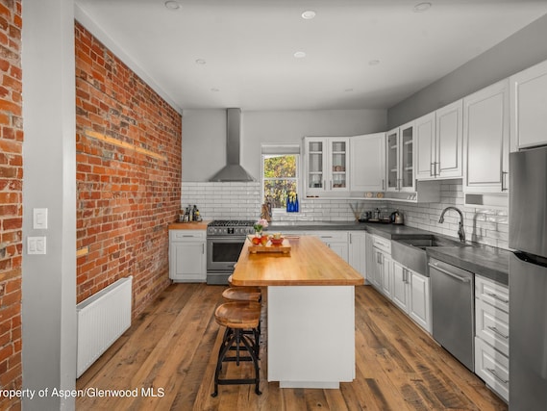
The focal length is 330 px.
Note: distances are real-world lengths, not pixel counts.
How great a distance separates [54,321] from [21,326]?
219 millimetres

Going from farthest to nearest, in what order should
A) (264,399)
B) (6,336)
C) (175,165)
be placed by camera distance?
(175,165) > (264,399) > (6,336)

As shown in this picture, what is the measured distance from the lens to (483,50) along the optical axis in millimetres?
3357

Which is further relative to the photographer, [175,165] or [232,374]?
[175,165]

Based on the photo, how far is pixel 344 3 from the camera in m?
2.52

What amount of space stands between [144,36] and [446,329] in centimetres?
372

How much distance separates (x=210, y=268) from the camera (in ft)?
16.5

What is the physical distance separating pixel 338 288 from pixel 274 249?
2.61 feet

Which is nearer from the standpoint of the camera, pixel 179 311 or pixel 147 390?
pixel 147 390

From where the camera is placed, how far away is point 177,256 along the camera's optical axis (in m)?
5.05

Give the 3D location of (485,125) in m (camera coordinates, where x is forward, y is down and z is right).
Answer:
(2.85, -0.67, 1.77)

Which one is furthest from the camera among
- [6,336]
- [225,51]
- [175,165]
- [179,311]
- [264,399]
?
[175,165]

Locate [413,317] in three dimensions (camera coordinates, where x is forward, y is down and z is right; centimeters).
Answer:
(357, 118, 147)

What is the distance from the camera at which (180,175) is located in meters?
5.66

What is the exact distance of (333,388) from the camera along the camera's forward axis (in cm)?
242

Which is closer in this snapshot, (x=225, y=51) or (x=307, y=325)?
(x=307, y=325)

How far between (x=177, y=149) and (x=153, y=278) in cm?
220

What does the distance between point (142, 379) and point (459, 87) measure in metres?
4.25

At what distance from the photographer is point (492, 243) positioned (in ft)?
10.8

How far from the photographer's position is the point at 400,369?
2.72 meters

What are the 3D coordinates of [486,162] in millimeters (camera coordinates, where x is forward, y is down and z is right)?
(2863, -363, 1784)

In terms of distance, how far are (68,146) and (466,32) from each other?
131 inches

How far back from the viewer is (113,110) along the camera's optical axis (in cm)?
314
